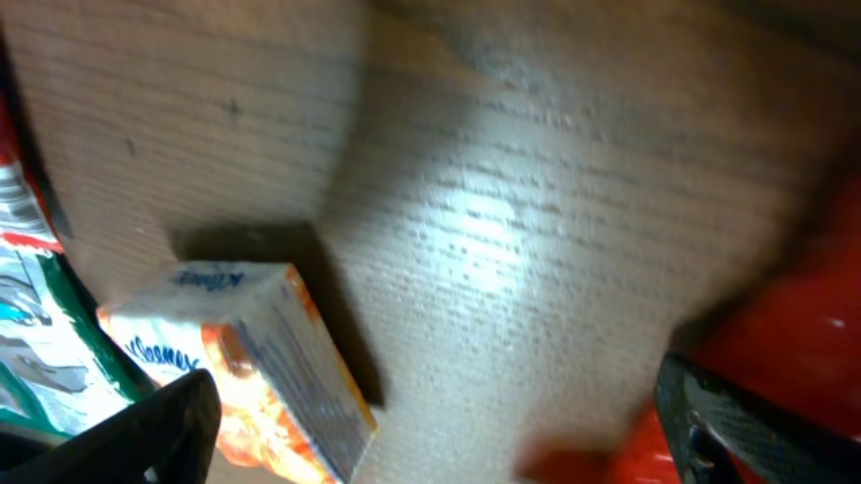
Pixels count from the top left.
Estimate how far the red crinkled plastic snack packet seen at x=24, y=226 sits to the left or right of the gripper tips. left by 12.1 centimetres
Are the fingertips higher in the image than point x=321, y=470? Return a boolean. true
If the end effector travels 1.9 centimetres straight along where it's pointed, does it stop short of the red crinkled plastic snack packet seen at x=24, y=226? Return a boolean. true
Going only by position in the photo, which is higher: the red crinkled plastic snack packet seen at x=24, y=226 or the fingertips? the red crinkled plastic snack packet seen at x=24, y=226
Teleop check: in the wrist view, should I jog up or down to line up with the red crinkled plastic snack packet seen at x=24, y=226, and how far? up by 2.1 centimetres
